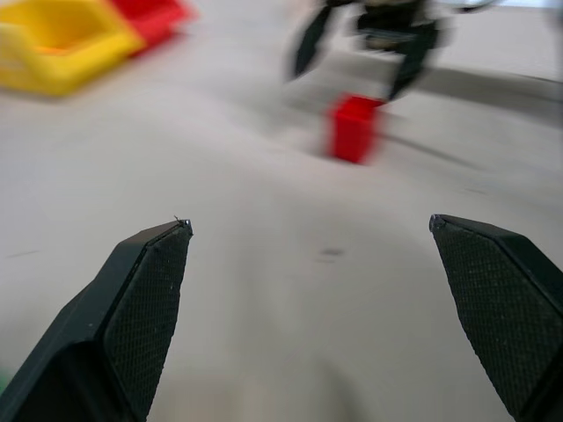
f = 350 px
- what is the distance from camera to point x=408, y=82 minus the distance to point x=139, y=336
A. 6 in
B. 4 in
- A
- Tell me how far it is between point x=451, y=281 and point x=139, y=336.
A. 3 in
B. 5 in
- A
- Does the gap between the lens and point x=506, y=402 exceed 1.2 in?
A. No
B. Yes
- B
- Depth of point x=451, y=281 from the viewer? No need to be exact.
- 4 in
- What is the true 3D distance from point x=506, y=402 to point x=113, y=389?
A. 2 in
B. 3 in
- B
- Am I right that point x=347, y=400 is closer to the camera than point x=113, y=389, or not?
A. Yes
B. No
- B
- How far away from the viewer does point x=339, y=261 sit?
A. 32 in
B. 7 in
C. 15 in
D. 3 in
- B
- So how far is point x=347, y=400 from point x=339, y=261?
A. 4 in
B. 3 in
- B
